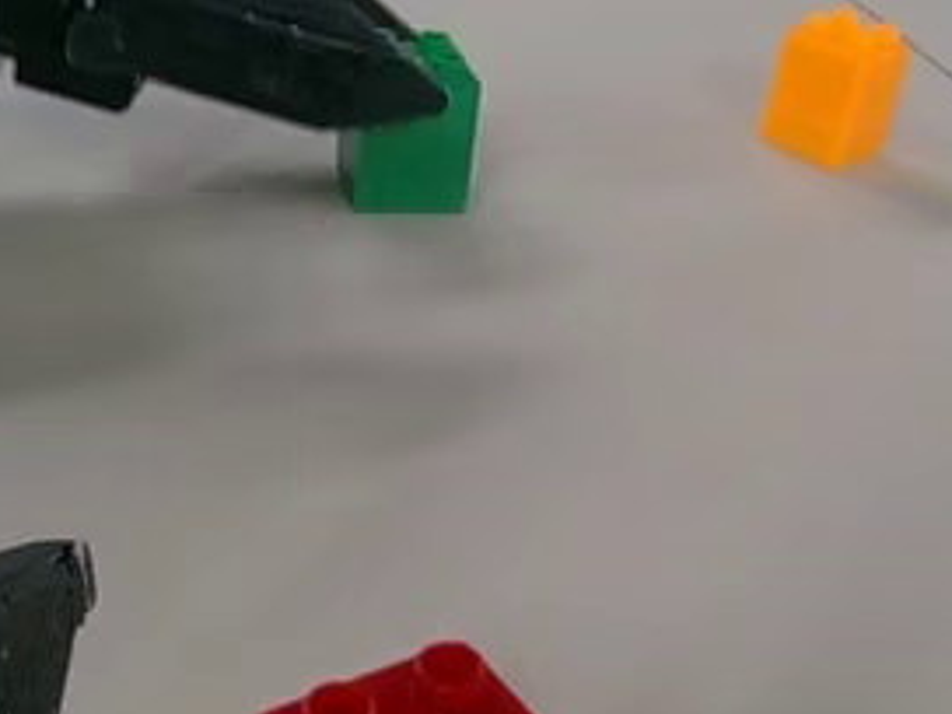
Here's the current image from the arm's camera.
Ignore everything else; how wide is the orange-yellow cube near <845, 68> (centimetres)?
3.9 centimetres
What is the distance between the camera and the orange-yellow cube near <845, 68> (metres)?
0.439 metres
